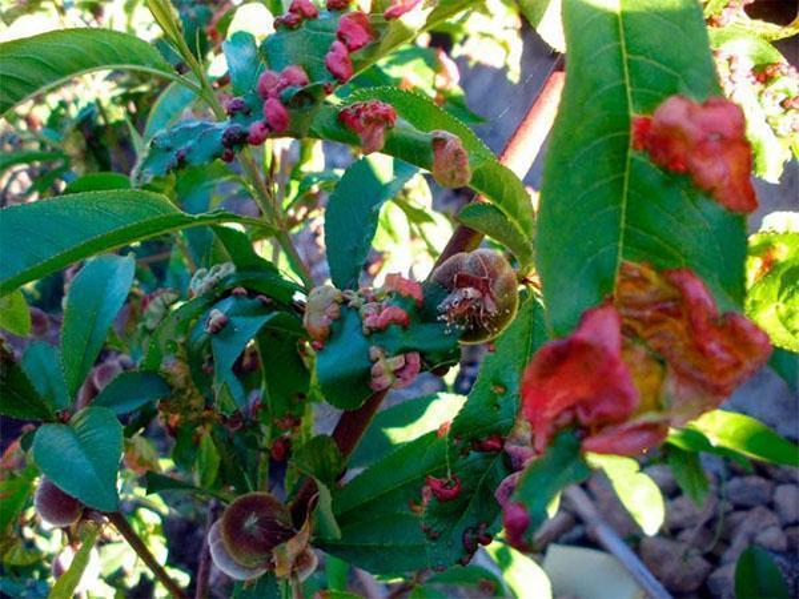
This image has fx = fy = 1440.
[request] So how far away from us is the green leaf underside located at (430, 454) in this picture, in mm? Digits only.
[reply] 416
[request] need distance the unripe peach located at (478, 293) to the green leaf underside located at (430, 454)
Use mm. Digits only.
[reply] 89
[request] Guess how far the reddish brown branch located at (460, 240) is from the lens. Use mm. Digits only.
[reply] 385
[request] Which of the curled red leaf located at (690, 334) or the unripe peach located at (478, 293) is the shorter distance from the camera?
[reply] curled red leaf
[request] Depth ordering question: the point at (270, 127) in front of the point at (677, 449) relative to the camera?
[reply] Yes
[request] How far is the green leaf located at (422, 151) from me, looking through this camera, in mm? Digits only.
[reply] 331
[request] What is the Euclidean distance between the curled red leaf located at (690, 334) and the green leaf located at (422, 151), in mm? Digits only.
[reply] 89
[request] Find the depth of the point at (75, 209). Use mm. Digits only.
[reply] 343
